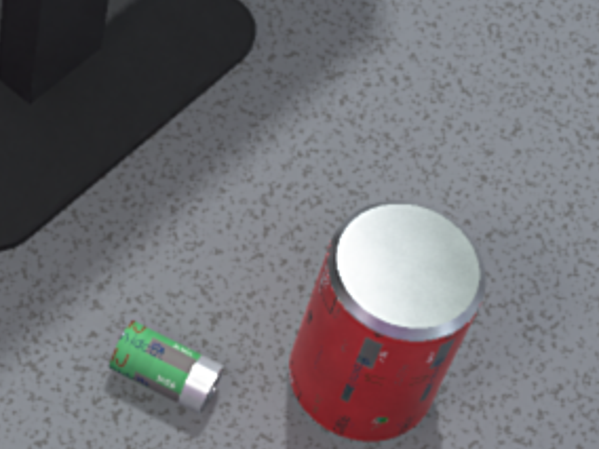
**Can you tell how far pixel 121,325 is from the camera?**
about 40.1 inches

**The can at 384,321 is how far from the camera?**
about 36.1 inches

**depth from camera for pixel 330,289**
about 36.6 inches

**please estimate depth for pixel 142,336**
about 38.9 inches

**How far away does pixel 176,306 sit from the point where this was shot?**
about 40.6 inches

**Compute the depth of pixel 384,298 in camera coordinates.**
about 36.4 inches

